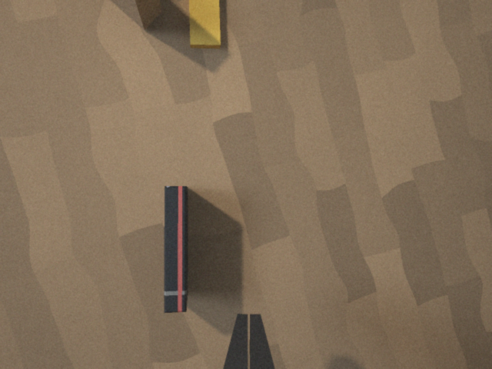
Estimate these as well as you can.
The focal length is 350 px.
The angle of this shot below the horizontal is 82 degrees.
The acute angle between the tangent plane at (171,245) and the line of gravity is 90 degrees.
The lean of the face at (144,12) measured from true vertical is 0 degrees.
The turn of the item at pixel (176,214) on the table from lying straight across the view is 90 degrees.
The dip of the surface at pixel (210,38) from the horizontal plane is 0 degrees.
